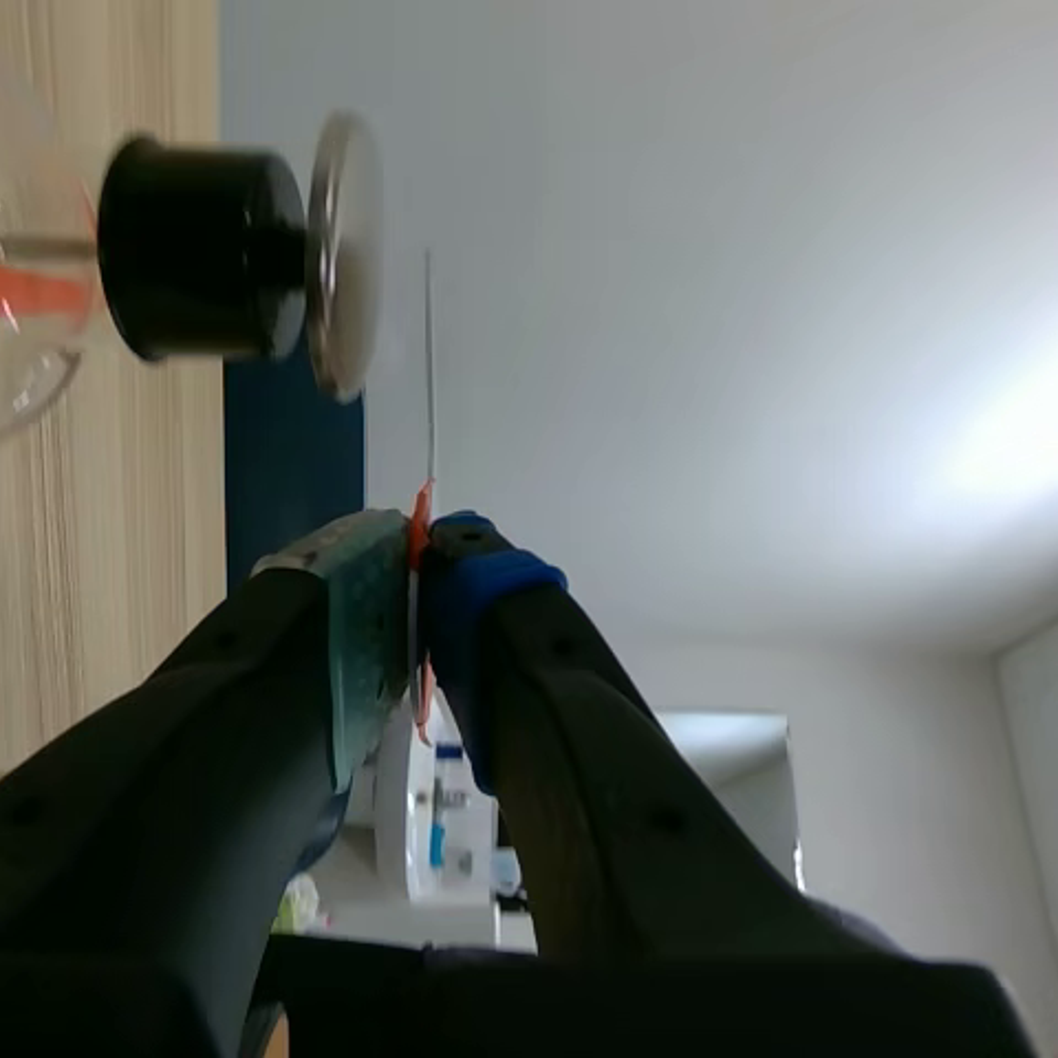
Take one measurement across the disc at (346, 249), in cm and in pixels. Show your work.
Real span: about 4.7 cm
Opposite edges: (346, 111), (346, 400)
Span in the image = 400 - 111 = 289 px
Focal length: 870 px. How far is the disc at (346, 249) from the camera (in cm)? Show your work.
Distance from the camera = focal length * real span / span in the image = 870 * 4.7 / 289 = 14.1 cm
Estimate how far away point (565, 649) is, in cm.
9.3
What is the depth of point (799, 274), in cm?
130.5
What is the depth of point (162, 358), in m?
0.154
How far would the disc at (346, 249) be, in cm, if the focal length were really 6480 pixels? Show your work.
Distance from the camera = focal length * real span / span in the image = 6480 * 4.7 / 289 = 105.4 cm
